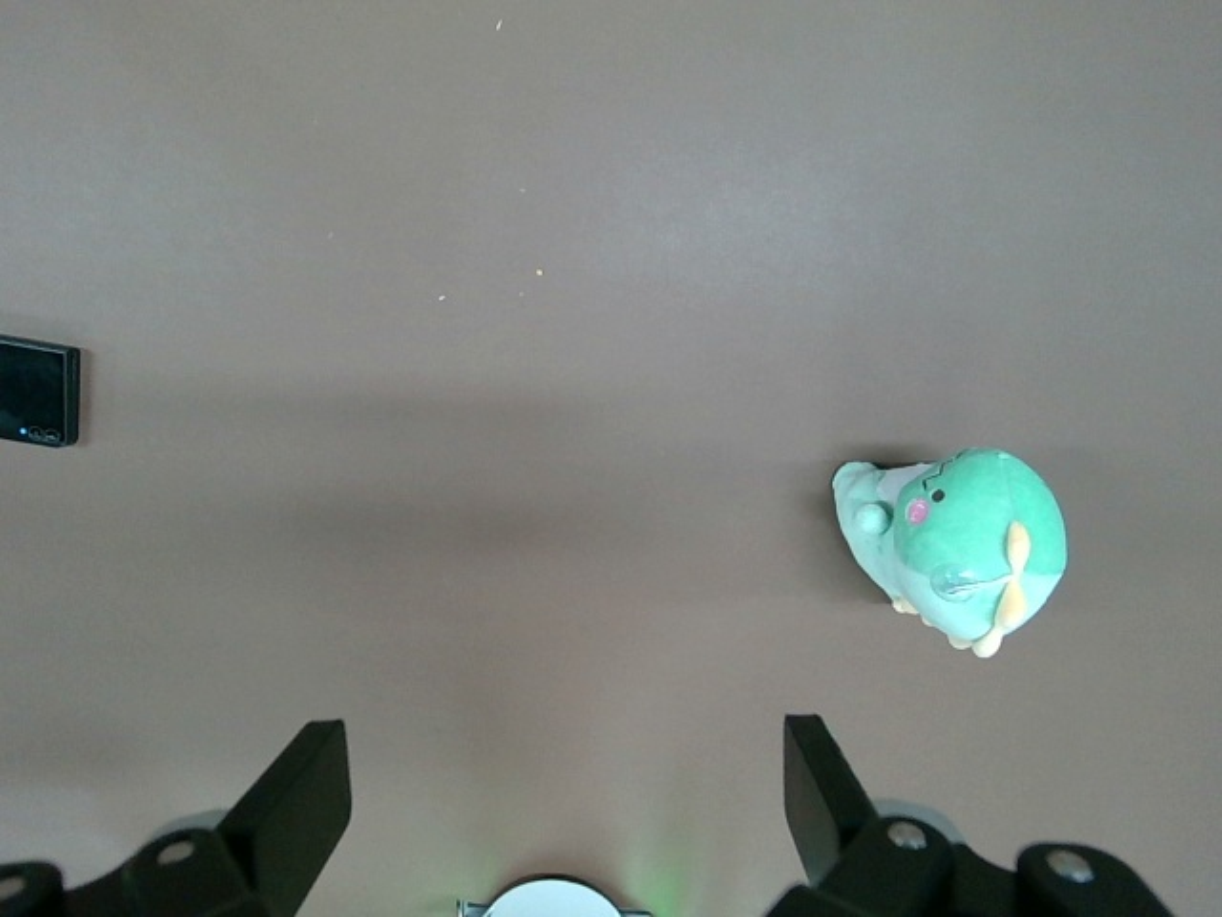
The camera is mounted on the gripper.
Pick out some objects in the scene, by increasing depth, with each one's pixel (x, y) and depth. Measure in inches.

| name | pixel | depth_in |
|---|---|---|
| green plush toy | [972, 543] | 17.6 |
| black electronic device | [39, 381] | 23.2 |

